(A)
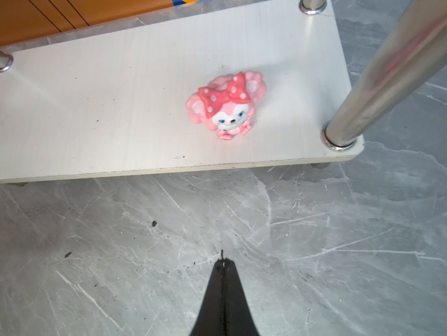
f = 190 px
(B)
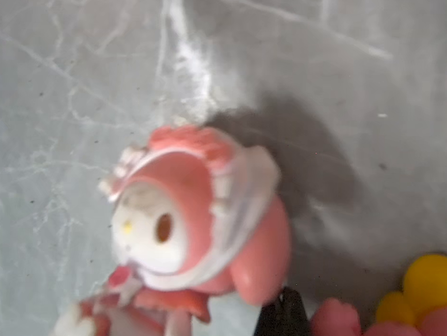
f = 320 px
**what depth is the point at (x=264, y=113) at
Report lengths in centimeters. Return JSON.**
{"estimate_cm": 9.9}

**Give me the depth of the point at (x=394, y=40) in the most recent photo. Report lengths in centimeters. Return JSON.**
{"estimate_cm": 7.8}

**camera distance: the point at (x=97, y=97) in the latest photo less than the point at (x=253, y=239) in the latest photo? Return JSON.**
{"estimate": false}

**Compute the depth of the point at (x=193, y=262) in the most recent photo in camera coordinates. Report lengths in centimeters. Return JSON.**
{"estimate_cm": 7.6}

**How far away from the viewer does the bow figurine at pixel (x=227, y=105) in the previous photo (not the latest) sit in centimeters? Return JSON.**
{"estimate_cm": 14.2}

